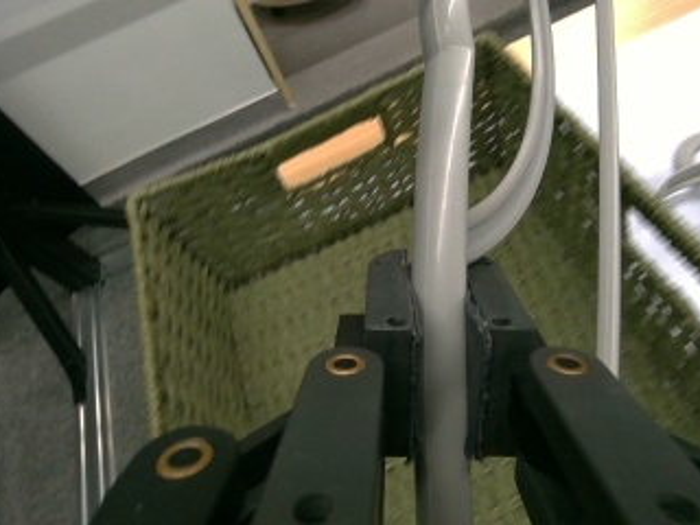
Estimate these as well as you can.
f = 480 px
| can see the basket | Yes. |
